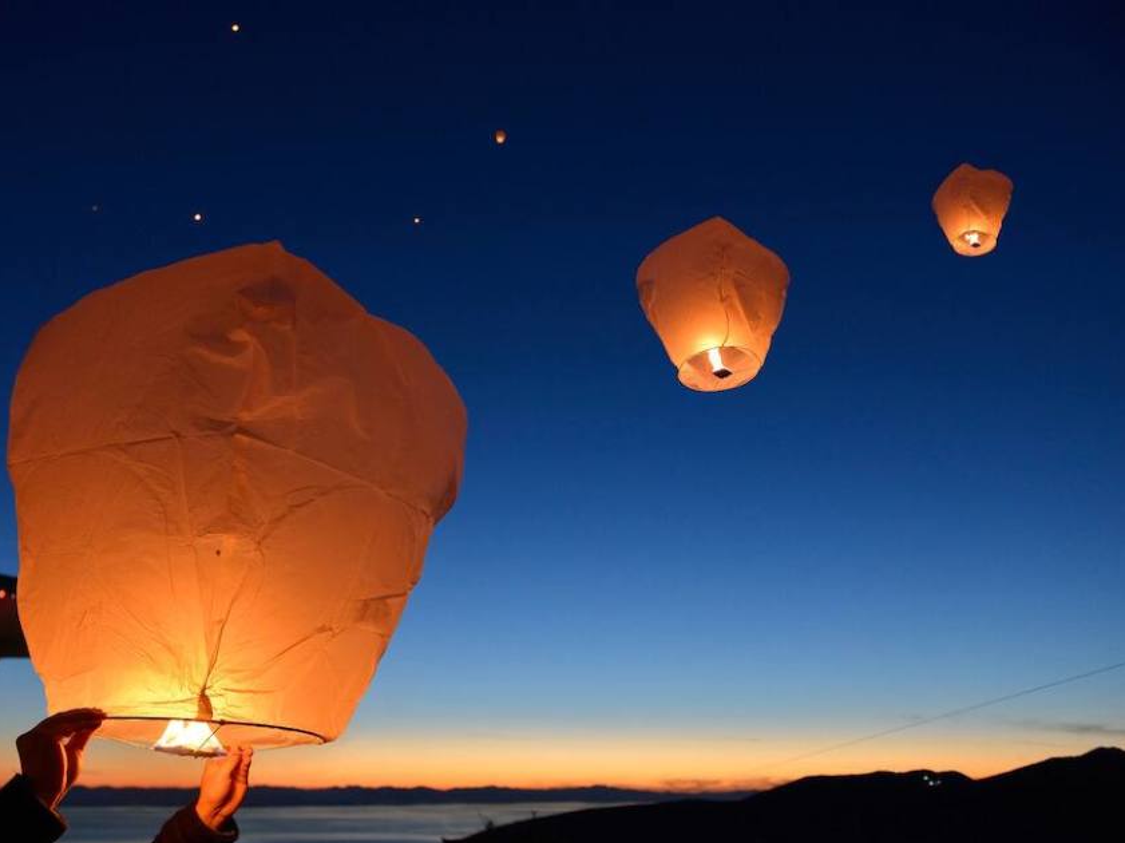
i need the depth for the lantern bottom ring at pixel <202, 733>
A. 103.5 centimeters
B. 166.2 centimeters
B
